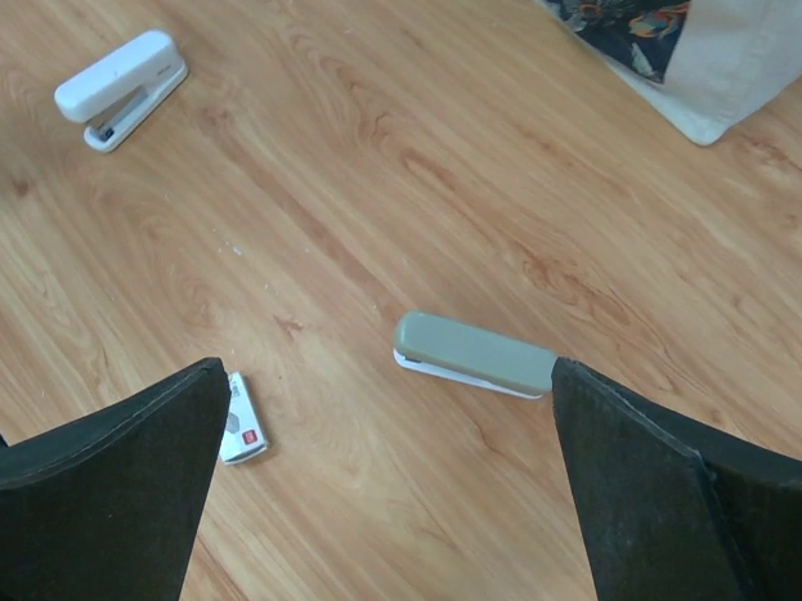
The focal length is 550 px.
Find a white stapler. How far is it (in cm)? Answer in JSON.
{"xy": [113, 93], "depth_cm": 42.5}
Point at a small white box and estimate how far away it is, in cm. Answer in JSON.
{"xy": [242, 438], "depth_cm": 36.0}
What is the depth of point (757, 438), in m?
0.353
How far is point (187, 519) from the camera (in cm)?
12.0
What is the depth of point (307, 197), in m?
0.431
